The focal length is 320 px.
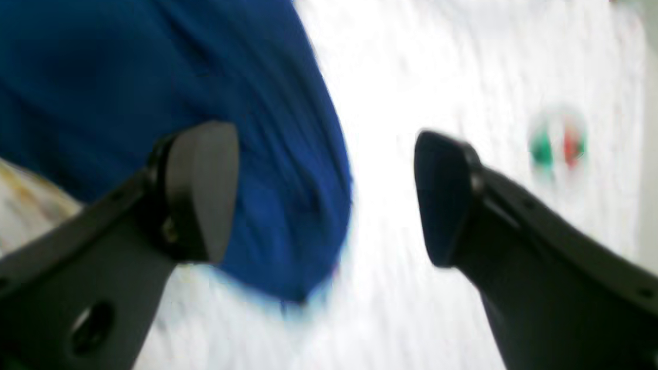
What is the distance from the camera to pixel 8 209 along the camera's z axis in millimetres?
213

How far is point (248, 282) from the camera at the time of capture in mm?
256

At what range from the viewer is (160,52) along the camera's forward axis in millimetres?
218

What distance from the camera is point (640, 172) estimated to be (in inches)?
13.31

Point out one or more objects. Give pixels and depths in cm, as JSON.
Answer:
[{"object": "t-shirt", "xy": [122, 70], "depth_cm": 21.4}]

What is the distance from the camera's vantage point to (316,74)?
24.5 cm

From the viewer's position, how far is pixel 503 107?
0.292 metres

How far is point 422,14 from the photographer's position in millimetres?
265

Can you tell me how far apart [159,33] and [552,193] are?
36.5 cm

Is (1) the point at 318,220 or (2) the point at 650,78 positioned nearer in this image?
(1) the point at 318,220

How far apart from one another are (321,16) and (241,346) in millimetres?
272

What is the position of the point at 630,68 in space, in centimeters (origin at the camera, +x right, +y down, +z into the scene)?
(30.2, -11.7, 32.0)

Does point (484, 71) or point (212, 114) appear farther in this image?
point (484, 71)

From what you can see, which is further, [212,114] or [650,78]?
[650,78]

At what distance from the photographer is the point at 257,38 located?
229 millimetres

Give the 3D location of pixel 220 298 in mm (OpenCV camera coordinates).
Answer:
(-87, 91, 257)

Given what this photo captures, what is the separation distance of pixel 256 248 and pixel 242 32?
161 mm
